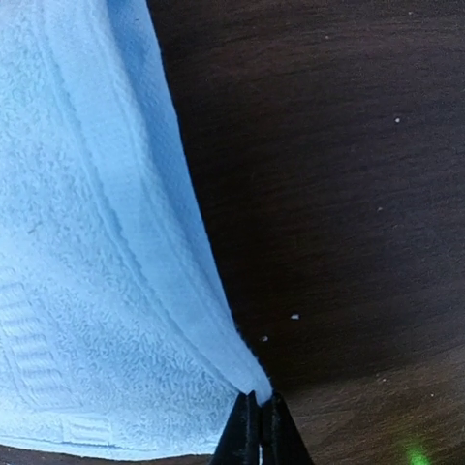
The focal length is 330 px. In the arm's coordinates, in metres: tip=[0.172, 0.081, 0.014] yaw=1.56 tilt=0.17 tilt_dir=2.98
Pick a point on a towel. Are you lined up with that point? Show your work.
Towel: pixel (92, 343)
Going straight down, the gripper lands at: (260, 393)
Error right in the picture ≈ -0.049 m
Error up in the picture ≈ 0.023 m
Picture right, in the arm's axes = (cos(yaw), sin(yaw)) = (cos(1.56), sin(1.56)) = (0.011, 1.000)
Picture up, in the arm's axes = (-sin(yaw), cos(yaw)) = (-1.000, 0.011)
Move = error right × picture right + error up × picture up = -0.049 × (0.011, 1.000) + 0.023 × (-1.000, 0.011) = (-0.024, -0.049) m
Target = tip + move = (0.172, 0.081) + (-0.024, -0.049) = (0.148, 0.032) m
Distance to move = √((-0.024)² + (-0.049)²) = 0.055 m
Lined up (within 0.02 m)? 0.055 ≥ 0.02, so no
